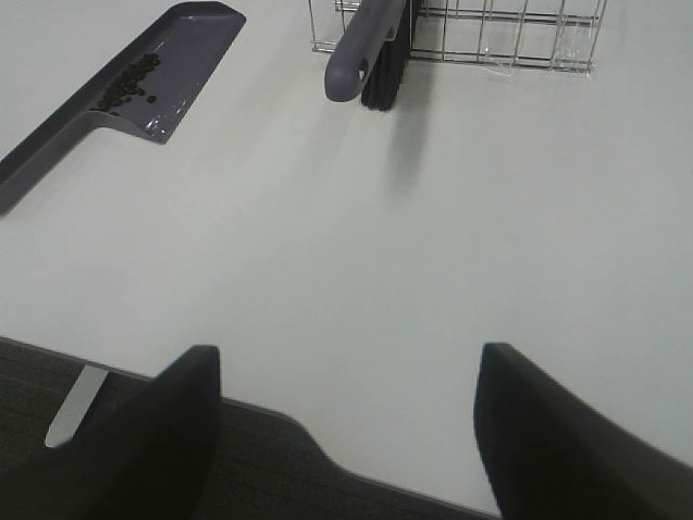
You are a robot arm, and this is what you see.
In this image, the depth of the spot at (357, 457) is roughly 14.5 in.
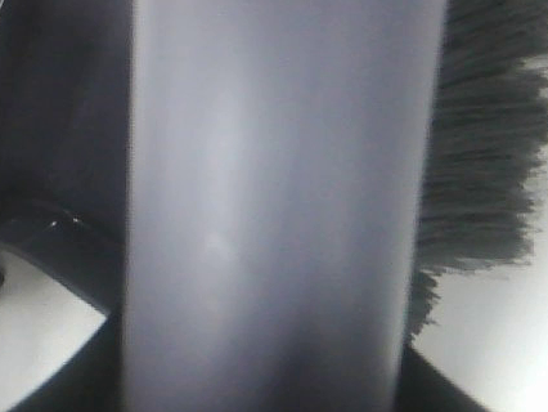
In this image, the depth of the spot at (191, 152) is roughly 2.5 in.
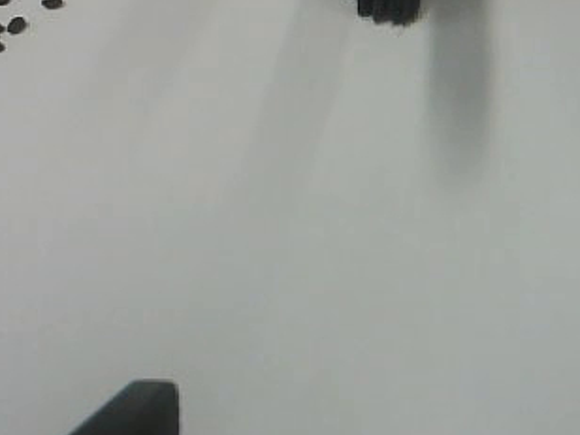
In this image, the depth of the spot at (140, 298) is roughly 16.4 in.
